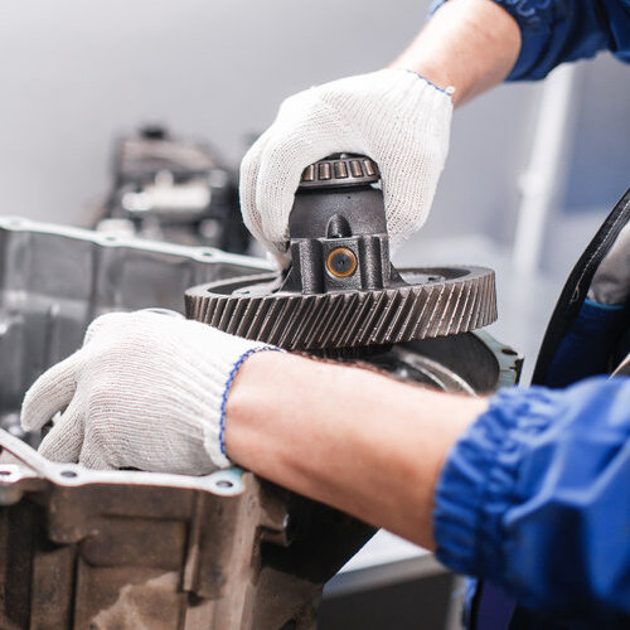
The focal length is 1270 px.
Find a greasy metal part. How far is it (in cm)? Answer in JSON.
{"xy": [345, 277], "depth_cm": 91.2}
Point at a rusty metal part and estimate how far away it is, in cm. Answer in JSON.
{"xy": [348, 310], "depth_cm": 85.1}
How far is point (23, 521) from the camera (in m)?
0.740
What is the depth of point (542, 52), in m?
1.210
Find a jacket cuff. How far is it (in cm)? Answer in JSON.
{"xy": [486, 480], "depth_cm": 66.3}
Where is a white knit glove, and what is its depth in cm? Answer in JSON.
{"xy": [140, 395], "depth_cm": 78.4}
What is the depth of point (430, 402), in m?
0.703
